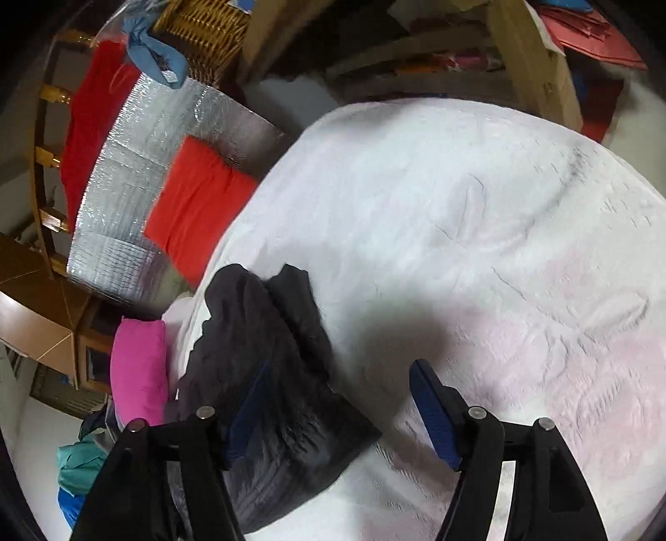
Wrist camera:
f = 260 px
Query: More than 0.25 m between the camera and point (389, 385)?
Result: Nope
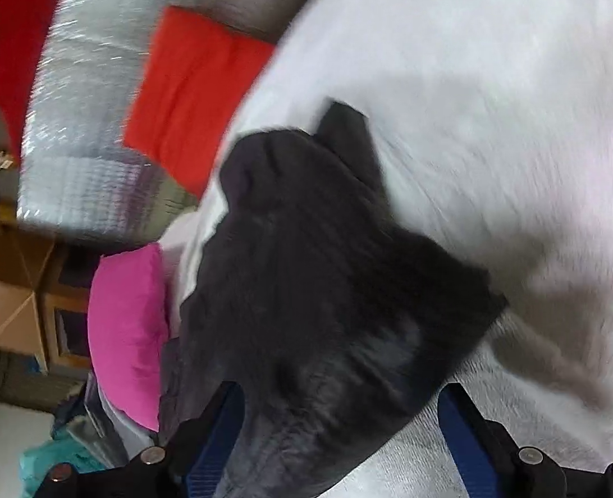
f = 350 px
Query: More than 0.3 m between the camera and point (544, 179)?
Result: Nope
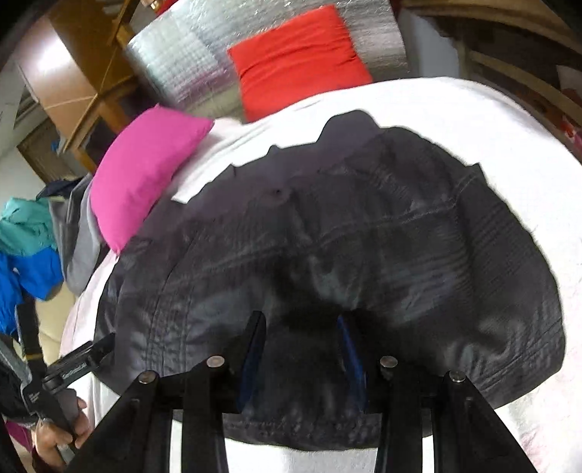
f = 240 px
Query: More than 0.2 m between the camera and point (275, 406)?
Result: Nope
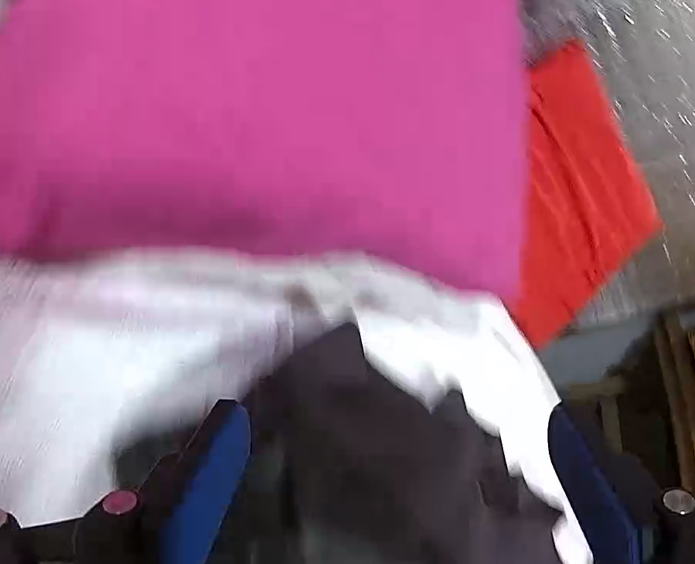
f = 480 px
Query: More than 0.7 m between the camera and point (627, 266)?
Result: Yep
